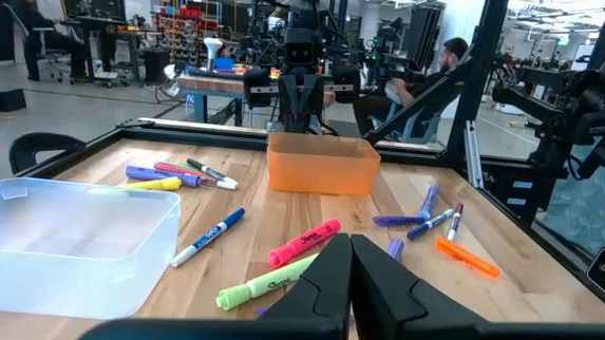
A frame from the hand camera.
> Would it be wrong to say the gripper is to the left of the green marker at (232, 296) in the wrist camera image?
yes
> I want to add a text label beside the pink marker at (282, 253) on its side away from the gripper. Should it go to the left or right of the pink marker at (282, 253)?
left
